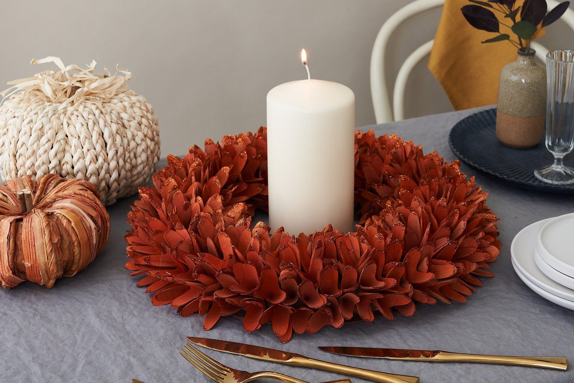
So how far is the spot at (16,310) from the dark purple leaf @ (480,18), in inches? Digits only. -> 24.5
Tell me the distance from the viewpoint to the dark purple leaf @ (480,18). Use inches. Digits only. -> 38.9
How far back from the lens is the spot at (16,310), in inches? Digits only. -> 29.8
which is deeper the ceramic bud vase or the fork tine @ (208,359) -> ceramic bud vase
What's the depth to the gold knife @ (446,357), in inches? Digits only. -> 27.0
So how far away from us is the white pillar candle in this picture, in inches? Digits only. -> 30.5
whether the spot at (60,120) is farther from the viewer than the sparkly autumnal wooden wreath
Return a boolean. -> True
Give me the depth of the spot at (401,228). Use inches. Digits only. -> 28.9
